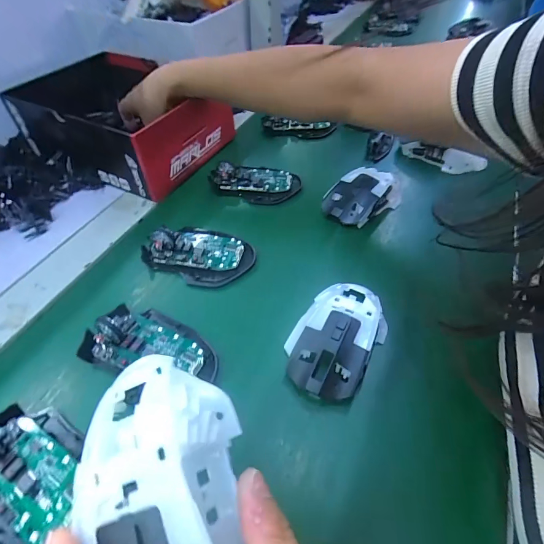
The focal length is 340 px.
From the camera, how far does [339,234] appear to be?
40.7 cm

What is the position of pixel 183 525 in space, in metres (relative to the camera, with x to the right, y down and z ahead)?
(-0.029, 0.083, 0.112)

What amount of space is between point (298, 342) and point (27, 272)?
299mm

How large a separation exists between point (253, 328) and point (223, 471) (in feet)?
0.61

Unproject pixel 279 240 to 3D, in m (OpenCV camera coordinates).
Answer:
(0.008, -0.037, 0.396)

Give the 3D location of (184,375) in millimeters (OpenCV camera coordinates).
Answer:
(-40, 47, 156)

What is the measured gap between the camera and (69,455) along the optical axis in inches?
9.44

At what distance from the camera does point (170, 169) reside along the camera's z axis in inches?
17.24

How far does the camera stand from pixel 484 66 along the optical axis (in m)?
0.24

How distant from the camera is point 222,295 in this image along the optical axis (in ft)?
1.11

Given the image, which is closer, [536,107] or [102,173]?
[536,107]

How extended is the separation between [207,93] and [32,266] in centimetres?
27.9

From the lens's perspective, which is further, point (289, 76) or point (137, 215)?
point (137, 215)

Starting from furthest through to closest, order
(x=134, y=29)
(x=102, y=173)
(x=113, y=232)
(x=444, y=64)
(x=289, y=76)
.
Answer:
(x=134, y=29) > (x=102, y=173) > (x=113, y=232) > (x=289, y=76) > (x=444, y=64)

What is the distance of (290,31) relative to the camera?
0.72 metres

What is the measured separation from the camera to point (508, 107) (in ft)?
0.75

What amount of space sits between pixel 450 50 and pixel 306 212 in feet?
0.68

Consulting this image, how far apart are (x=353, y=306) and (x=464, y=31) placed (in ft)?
2.61

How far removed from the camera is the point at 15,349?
32.1 centimetres

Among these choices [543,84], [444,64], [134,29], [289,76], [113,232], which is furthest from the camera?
[134,29]

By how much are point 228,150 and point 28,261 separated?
0.31m

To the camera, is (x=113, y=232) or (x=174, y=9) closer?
(x=113, y=232)

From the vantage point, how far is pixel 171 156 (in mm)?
431
